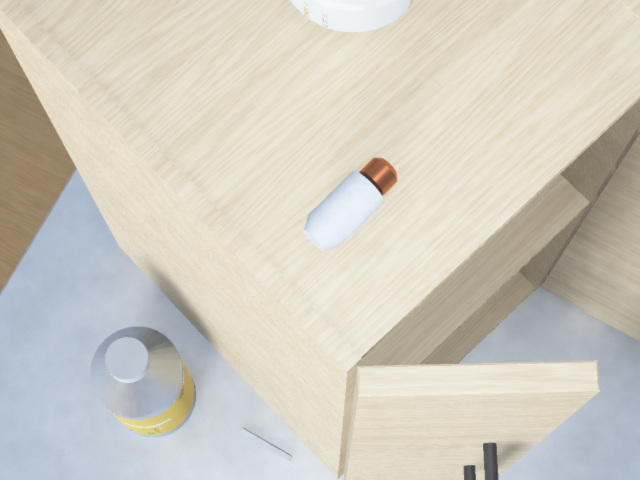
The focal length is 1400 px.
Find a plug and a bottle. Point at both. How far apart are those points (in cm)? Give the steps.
Plug: pixel (350, 204), depth ≈ 63.7 cm
Bottle: pixel (143, 381), depth ≈ 98.8 cm
Difference across the image ≈ 18.1 cm
Depth difference = 98.8 - 63.7 = 35.1 cm
Total distance = sqrt(difference across the image^2 + depth difference^2) = sqrt(18.1^2 + 35.1^2) = 39.5 cm
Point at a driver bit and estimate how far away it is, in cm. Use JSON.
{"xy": [266, 444], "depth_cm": 111.7}
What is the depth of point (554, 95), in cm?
67.3
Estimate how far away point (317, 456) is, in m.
1.11
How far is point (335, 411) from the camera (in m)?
0.79
